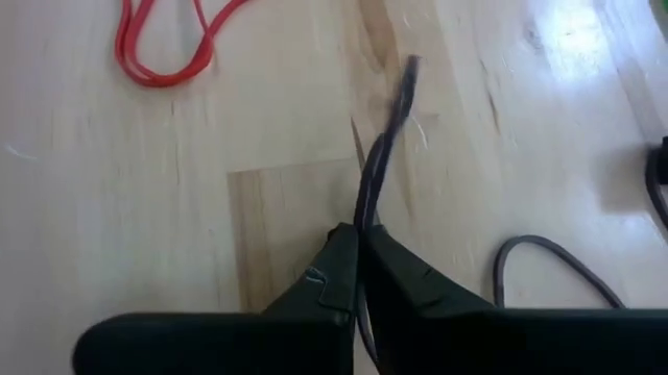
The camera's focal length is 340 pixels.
Query: Please give distance of the surface at (595,241) from the surface at (339,345).
Result: Close to 96 mm.
Query: For this image, determine the depth of the surface at (137,185).
Result: The depth is 80 mm.
Query: Out of the surface at (339,345) and the surface at (521,233), which one is the farther away?
Result: The surface at (521,233) is deeper.
Query: How far is the surface at (137,185) located from the surface at (224,294)?
Result: Looks like 33 mm.
Query: how far apart the surface at (631,94) and the surface at (203,44)
Result: It comes to 131 mm.
